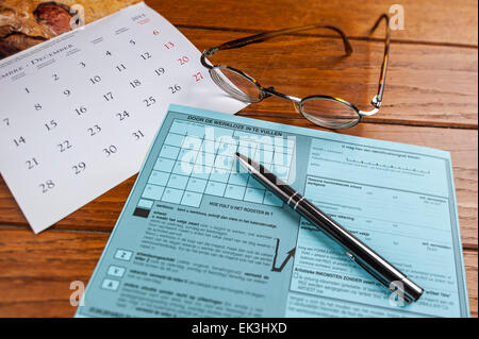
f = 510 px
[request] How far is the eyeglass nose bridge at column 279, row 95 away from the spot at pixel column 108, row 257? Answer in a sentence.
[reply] The vector from the eyeglass nose bridge at column 279, row 95 to the spot at pixel column 108, row 257 has a length of 15.1 cm.
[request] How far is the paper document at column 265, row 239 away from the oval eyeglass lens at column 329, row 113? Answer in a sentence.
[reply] The vector from the paper document at column 265, row 239 to the oval eyeglass lens at column 329, row 113 has a length of 9.7 cm.
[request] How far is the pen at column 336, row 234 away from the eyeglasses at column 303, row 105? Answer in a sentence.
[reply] The vector from the pen at column 336, row 234 to the eyeglasses at column 303, row 105 has a length of 9.2 cm.
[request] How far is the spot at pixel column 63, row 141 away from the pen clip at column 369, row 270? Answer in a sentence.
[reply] The vector from the spot at pixel column 63, row 141 to the pen clip at column 369, row 270 has a length of 19.8 cm.
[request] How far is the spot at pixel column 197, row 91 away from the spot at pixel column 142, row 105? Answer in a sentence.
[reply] The vector from the spot at pixel column 197, row 91 to the spot at pixel column 142, row 105 has a length of 3.9 cm.
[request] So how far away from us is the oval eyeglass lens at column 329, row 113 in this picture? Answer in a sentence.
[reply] From the look of it, the oval eyeglass lens at column 329, row 113 is 33.1 cm from the camera.
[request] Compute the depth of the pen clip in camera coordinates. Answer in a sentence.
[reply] The range from the camera to the pen clip is 28.3 cm.
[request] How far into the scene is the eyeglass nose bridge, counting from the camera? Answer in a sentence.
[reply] From the lens, the eyeglass nose bridge is about 33.9 cm away.
